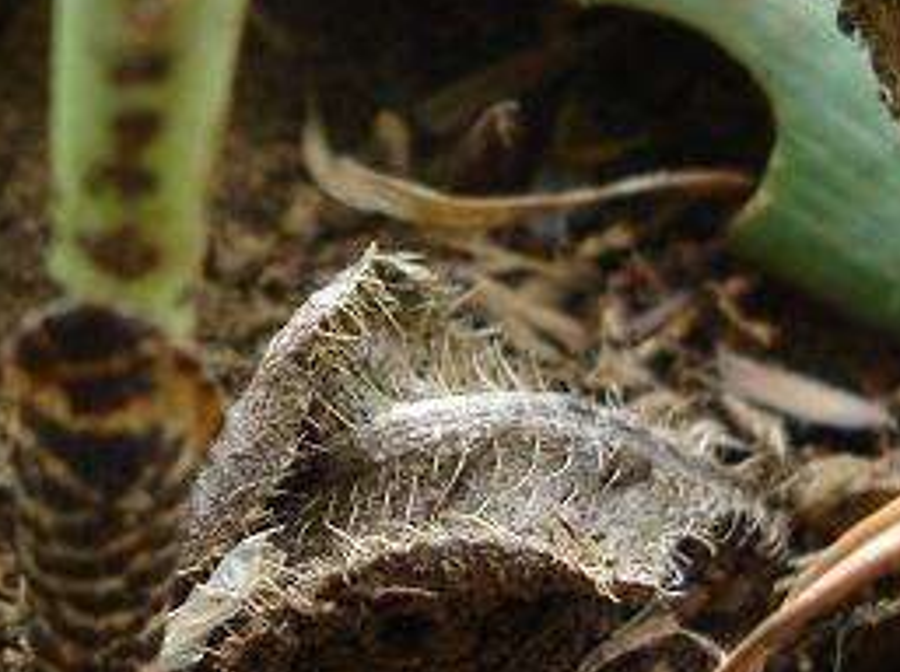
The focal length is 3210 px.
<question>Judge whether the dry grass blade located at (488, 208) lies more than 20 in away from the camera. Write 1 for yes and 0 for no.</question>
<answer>0</answer>
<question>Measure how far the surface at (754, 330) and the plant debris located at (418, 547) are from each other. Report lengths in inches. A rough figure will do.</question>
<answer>2</answer>
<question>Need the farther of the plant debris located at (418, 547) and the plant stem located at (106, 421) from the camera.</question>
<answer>plant debris</answer>
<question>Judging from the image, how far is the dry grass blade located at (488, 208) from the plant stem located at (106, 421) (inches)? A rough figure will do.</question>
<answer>3</answer>
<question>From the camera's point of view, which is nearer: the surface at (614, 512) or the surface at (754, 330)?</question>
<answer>surface at (614, 512)</answer>
